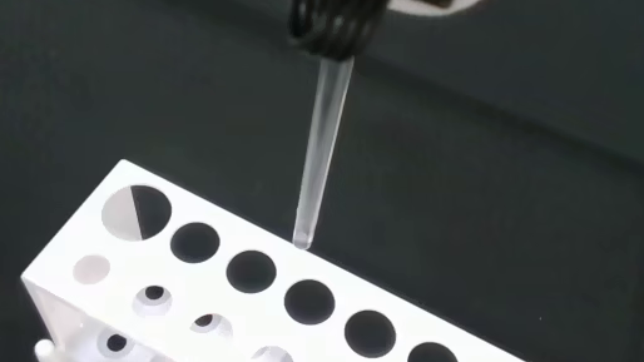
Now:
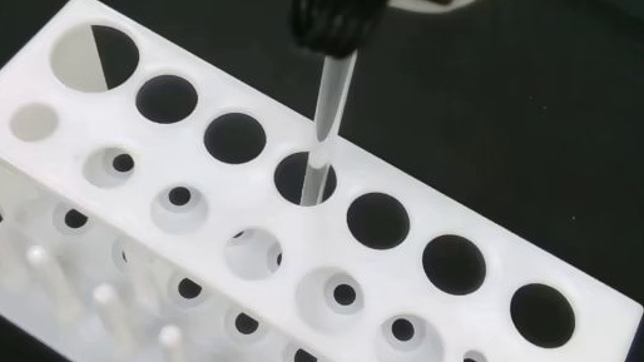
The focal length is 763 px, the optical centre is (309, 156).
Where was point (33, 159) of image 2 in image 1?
[91, 298]
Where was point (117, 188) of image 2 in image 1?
[156, 316]
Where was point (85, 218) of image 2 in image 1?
[125, 342]
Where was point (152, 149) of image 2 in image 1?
[184, 282]
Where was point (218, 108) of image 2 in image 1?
[237, 247]
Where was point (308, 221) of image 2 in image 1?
[314, 336]
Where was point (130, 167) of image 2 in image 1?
[161, 296]
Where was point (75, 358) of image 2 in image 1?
out of view
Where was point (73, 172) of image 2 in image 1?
[123, 307]
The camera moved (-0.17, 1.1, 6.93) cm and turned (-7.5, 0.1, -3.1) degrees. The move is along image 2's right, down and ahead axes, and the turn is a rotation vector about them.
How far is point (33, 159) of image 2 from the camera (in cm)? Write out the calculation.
In image 1: (91, 298)
Lens distortion: small
Without the rotation = (91, 298) rotated by (7.5, -0.1, 3.1) degrees = (88, 185)
Parallax in x = 88 - 33 = 55 px
Pixels from centre = 88 - 309 = -221 px
Depth = (focal length · move right - pixels from centre · move ahead) / parallax = (763 · (-0.17) - (-221) · 6.93) / 55 = (-129.71 - (-1531.53)) / 55 = 1401.82 / 55 = 25.5 cm
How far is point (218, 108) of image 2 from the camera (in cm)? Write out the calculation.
In image 1: (237, 247)
Lens distortion: small
Without the rotation = (237, 247) rotated by (7.5, -0.1, 3.1) degrees = (234, 143)
Parallax in y = 143 - 108 = 35 px
Pixels from centre = 143 - 156 = -13 px
Depth = (focal length · move down - pixels from centre · move ahead) / parallax = (763 · 1.1 - (-13) · 6.93) / 35 = (839.3 - (-90.09)) / 35 = 929.39 / 35 = 26.6 cm
